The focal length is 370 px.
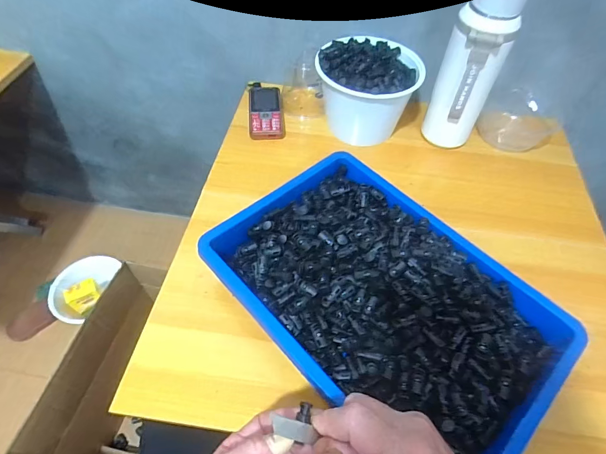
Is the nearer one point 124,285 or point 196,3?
point 196,3

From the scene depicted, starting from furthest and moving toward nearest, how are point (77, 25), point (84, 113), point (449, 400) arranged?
point (84, 113) → point (77, 25) → point (449, 400)

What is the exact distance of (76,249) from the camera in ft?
3.58

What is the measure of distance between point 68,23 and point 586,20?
0.89m

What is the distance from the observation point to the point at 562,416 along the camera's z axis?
39.0cm

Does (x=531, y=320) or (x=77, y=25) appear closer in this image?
(x=531, y=320)

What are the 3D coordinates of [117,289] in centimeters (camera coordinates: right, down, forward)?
(-34.4, 11.7, 70.0)

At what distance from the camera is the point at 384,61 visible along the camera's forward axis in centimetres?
57.6

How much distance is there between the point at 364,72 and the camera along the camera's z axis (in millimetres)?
551

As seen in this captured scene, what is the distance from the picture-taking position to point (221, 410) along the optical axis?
0.38 meters

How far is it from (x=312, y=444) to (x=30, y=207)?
126.3 cm

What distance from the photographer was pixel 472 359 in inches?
14.49

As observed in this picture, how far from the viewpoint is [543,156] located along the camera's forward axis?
62.3cm

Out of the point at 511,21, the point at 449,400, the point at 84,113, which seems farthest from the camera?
the point at 84,113

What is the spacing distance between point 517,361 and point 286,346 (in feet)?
0.76

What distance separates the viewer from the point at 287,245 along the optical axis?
1.411ft

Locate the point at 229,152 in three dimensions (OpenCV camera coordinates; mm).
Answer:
(-119, -121, 608)

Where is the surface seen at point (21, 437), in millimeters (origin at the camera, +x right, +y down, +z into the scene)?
(-405, 305, 548)

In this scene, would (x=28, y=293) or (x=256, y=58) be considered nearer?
(x=256, y=58)

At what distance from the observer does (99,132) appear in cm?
94.2

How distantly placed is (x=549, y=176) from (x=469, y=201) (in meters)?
0.14

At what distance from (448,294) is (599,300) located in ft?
0.82

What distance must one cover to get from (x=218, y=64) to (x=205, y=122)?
0.17 m
